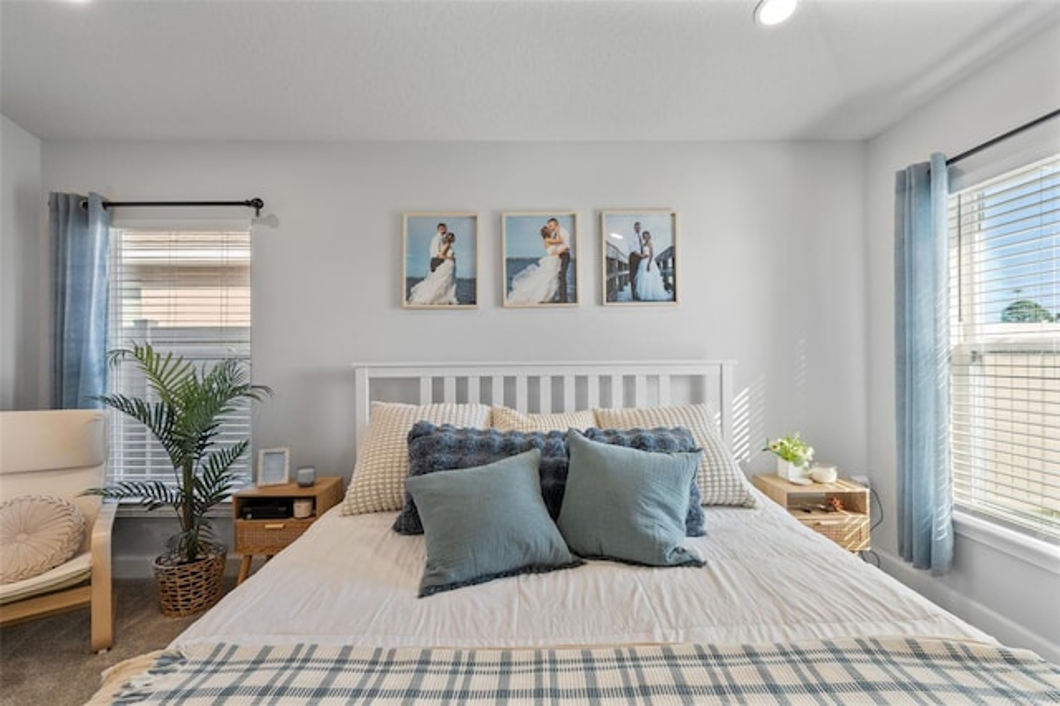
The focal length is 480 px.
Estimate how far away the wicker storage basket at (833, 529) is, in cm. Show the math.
Endpoints: (796, 519), (869, 519)
Physical size ~ 34.8 cm
Apparent size = 869 - 796 = 73 px
Distance from the camera = focal length * physical size / apparent size = 480 * 34.8 / 73 = 228.8 cm
